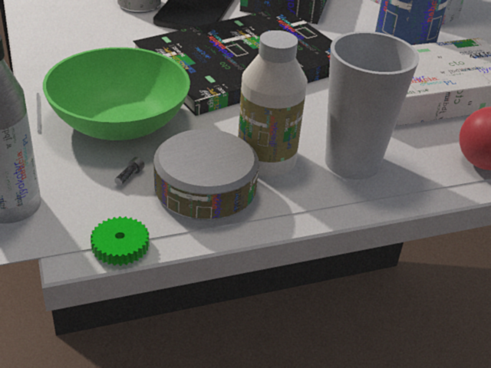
**Question:** what is distance of the gear at (120, 241) to the camera
(in cm) Answer in a sentence.
**Answer:** Relative to the camera, the gear at (120, 241) sits at a depth of 50.8 cm.

**Question:** what is distance of the bowl at (116, 91) to the camera
(in cm) Answer in a sentence.
**Answer:** Relative to the camera, the bowl at (116, 91) sits at a depth of 67.2 cm.

**Question:** what is distance of the cup at (365, 100) to the camera
(in cm) Answer in a sentence.
**Answer:** Relative to the camera, the cup at (365, 100) sits at a depth of 54.1 cm.

